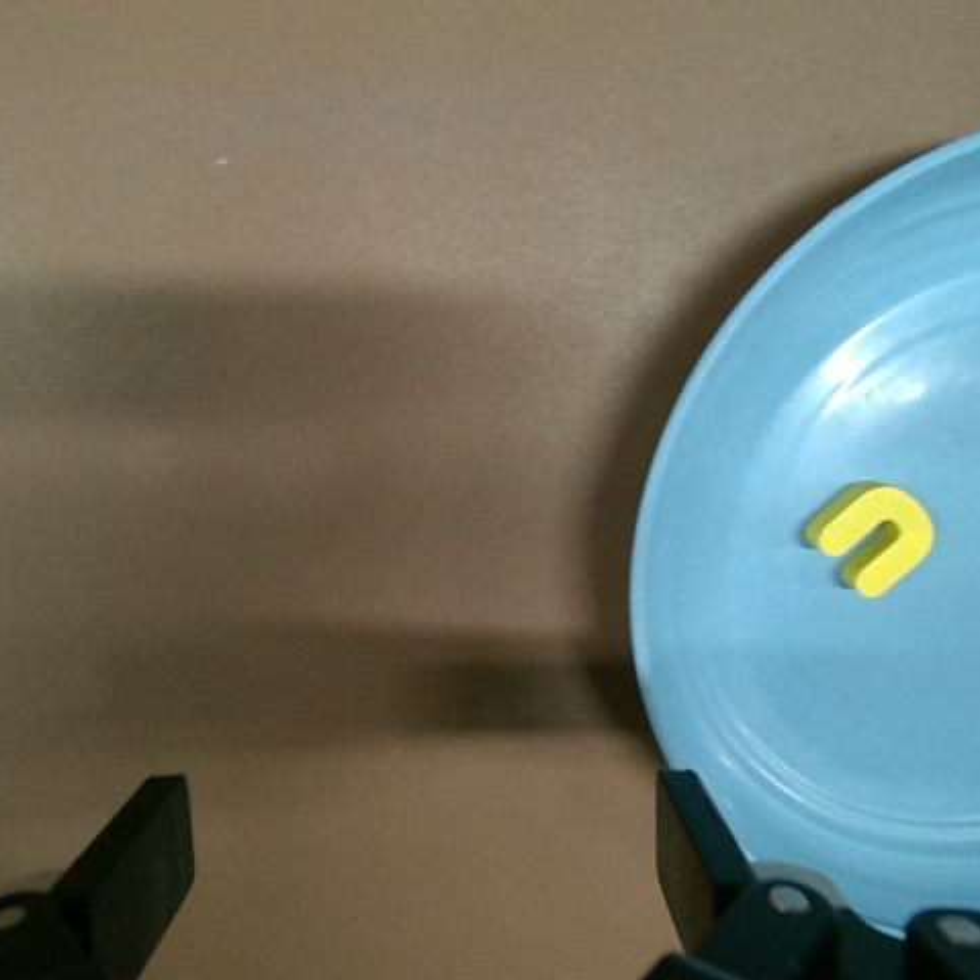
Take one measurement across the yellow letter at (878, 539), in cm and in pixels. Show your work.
Physical size ≈ 2.4 cm
Edge pixels: (841, 495), (907, 573)
Size in pixels = √((907 − 841)² + (573 − 495)²) = 102 px
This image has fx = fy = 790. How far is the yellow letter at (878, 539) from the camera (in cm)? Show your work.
Depth = focal length × physical size ÷ size in pixels = 790 × 2.4 ÷ 102 = 18.6 cm
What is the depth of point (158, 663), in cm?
20.0
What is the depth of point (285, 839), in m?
0.212
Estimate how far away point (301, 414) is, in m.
0.188
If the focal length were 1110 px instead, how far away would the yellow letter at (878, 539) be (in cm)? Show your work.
Depth = focal length × physical size ÷ size in pixels = 1110 × 2.4 ÷ 102 = 26.1 cm
